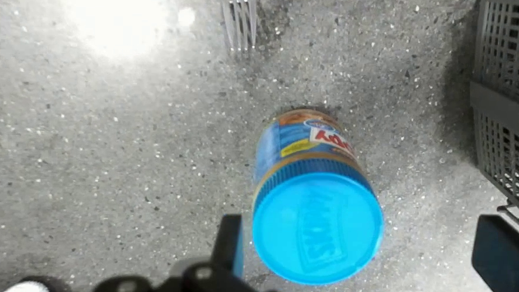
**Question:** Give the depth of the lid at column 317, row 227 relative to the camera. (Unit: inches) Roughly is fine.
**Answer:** Approx. 9 in.

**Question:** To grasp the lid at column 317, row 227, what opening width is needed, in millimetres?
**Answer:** Approx. 69 mm.

